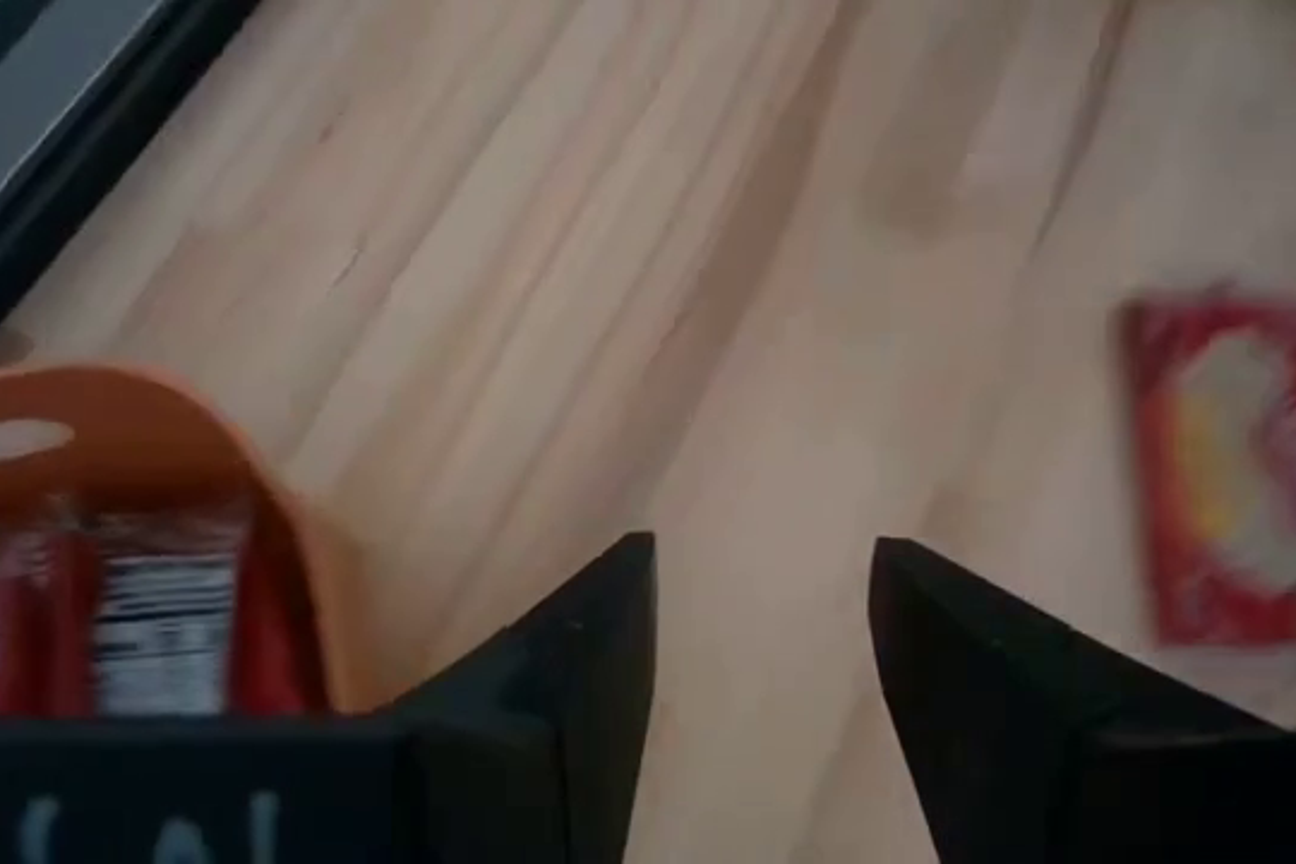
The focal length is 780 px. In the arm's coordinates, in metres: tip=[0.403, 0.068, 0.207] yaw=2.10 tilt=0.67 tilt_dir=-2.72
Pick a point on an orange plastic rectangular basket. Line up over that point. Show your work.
Orange plastic rectangular basket: at (75, 442)
Where the gripper would land: (689, 652)
Error right in the image ~ -0.196 m
Error up in the image ~ 0.059 m
Image right, in the arm's axes = (cos(yaw), sin(yaw)) = (cos(2.10), sin(2.10)) = (-0.505, 0.863)
Image up, in the arm's axes = (-sin(yaw), cos(yaw)) = (-0.863, -0.505)
Move = error right * image right + error up * image up = -0.196 * (-0.505, 0.863) + 0.059 * (-0.863, -0.505) = (0.048, -0.199) m
Goal = tip + move = (0.403, 0.068) + (0.048, -0.199) = (0.451, -0.131) m
Distance to move = sqrt(0.048**2 + (-0.199)**2) = 0.205 m
Lined up to begin with (within 0.02 m)? 0.205 >= 0.02, so no
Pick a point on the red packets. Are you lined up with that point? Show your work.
Red packets: at (97, 630)
Where the gripper would land: (689, 652)
Error right in the image ~ -0.185 m
Error up in the image ~ 0.003 m
Image right, in the arm's axes = (cos(yaw), sin(yaw)) = (cos(2.10), sin(2.10)) = (-0.505, 0.863)
Image up, in the arm's axes = (-sin(yaw), cos(yaw)) = (-0.863, -0.505)
Move = error right * image right + error up * image up = -0.185 * (-0.505, 0.863) + 0.003 * (-0.863, -0.505) = (0.091, -0.161) m
Goal = tip + move = (0.403, 0.068) + (0.091, -0.161) = (0.494, -0.093) m
Distance to move = sqrt(0.091**2 + (-0.161)**2) = 0.185 m
Lined up (within 0.02 m)? 0.185 >= 0.02, so no
